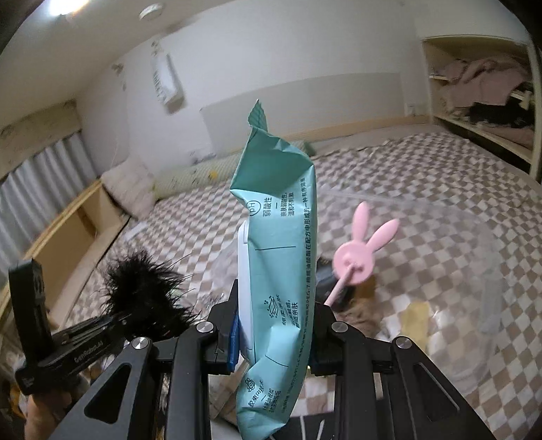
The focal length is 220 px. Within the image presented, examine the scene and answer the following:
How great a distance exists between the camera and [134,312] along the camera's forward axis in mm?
167

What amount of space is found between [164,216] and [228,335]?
3.392 ft

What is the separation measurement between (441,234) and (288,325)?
579mm

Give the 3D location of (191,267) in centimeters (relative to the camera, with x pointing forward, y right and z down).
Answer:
(63.7, -25.2, 14.7)

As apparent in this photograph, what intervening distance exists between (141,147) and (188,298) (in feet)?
3.436

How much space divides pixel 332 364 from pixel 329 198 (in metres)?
0.690

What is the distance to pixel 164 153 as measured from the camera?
3.744 feet

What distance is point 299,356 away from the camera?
69 mm

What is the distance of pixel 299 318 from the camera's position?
0.070 m

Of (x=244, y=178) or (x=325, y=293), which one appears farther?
(x=325, y=293)

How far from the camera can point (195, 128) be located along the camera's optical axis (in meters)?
1.076

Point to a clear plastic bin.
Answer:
(487, 270)

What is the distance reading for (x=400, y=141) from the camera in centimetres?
91.1

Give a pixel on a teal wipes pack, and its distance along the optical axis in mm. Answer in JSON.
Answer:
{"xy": [280, 242], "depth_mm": 74}

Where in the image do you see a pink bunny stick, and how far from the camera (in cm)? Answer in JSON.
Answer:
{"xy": [361, 253], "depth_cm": 32.8}

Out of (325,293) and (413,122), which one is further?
(413,122)

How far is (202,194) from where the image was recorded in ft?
3.429

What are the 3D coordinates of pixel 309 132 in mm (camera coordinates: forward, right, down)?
(1106, 210, -482)

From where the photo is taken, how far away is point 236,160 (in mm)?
1096

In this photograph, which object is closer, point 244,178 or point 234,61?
point 244,178
